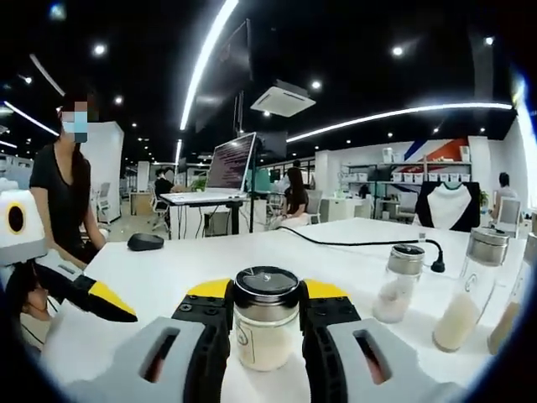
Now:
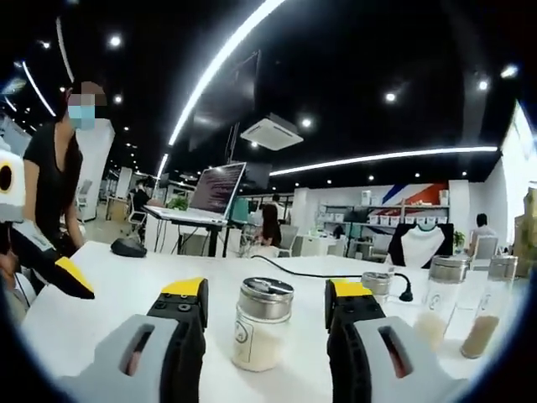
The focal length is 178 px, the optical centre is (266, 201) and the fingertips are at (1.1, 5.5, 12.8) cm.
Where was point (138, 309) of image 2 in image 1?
[163, 310]
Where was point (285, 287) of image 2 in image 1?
[288, 281]
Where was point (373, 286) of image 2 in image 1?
[403, 263]
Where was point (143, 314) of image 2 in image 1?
[167, 317]
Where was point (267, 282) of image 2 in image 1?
[269, 276]
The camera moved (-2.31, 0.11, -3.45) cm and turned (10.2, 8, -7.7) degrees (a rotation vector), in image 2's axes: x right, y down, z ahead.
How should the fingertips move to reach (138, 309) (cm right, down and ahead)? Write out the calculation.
Match in image 1: (163, 310)
Lens distortion: too large to triangulate
Estimated depth ≈ 14.6 cm
Right of the camera ≈ -16.0 cm
Down from the camera ≈ 13.5 cm
Offset = (right, down, depth) - fingertips = (-16.0, 13.5, 14.6) - (1.1, 5.5, 12.8) = (-17.1, 8.0, 1.8) cm
Would closing now pinch that exact spot? no
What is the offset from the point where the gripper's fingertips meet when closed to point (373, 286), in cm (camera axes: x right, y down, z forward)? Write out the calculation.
Match in image 1: (403, 263)
Lens distortion: too large to triangulate
Estimated depth ≈ 16.9 cm
Right of the camera ≈ 13.0 cm
Down from the camera ≈ 10.4 cm
Offset = (right, down, depth) - fingertips = (13.0, 10.4, 16.9) - (1.1, 5.5, 12.8) = (11.9, 4.9, 4.1) cm
Would closing now pinch that exact spot? no
